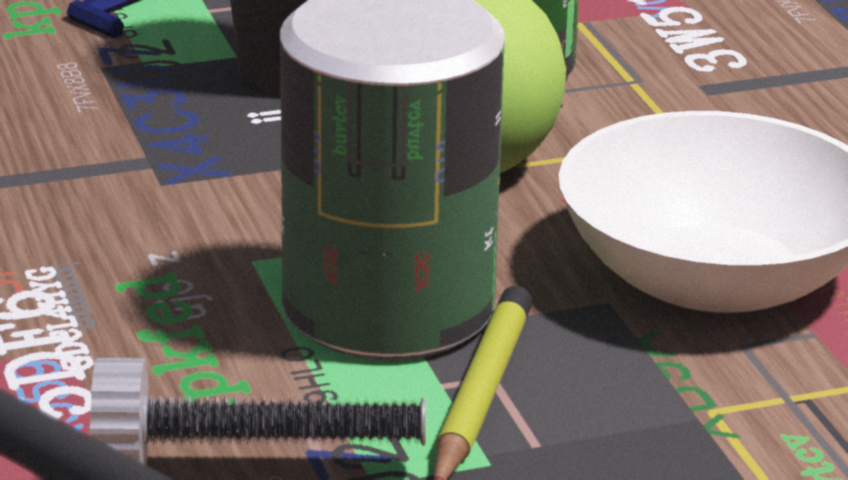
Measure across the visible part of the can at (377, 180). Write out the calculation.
Real size ≈ 7.2 cm
Opposite edges: (281, 180), (498, 180)
Size in the image = 498 − 281 = 217 px
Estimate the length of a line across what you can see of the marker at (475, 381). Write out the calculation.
Real size ≈ 1.1 cm
Opposite edges: (465, 377), (495, 391)
Size in the image = √((495 − 465)² + (391 − 377)²) = 33 px
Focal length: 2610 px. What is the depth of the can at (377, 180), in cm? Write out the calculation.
Depth = focal length × real size / size in the image = 2610 × 7.2 / 217 = 86.6 cm
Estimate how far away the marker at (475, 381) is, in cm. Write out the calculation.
Depth = focal length × real size / size in the image = 2610 × 1.1 / 33 = 87.0 cm
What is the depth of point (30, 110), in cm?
104.4
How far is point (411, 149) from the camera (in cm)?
84.0
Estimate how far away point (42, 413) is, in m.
0.374
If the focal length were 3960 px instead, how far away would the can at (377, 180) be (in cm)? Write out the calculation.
Depth = focal length × real size / size in the image = 3960 × 7.2 / 217 = 131.4 cm
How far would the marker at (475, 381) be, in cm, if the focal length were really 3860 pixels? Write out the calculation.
Depth = focal length × real size / size in the image = 3860 × 1.1 / 33 = 128.7 cm
